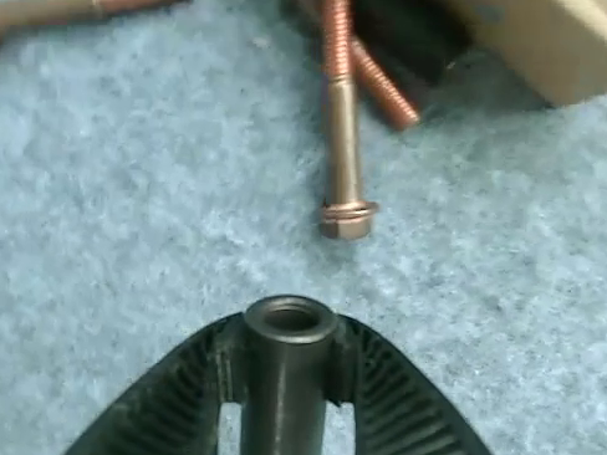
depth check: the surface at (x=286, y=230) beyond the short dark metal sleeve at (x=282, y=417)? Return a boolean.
true

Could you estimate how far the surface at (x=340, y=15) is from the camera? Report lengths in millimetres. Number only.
160

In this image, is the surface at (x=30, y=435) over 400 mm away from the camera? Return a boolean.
false

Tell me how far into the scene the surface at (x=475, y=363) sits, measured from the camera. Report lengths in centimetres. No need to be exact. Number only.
18

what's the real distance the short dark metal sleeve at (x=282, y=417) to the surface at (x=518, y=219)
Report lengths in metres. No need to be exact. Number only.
0.11

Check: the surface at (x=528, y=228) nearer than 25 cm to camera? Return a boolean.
true

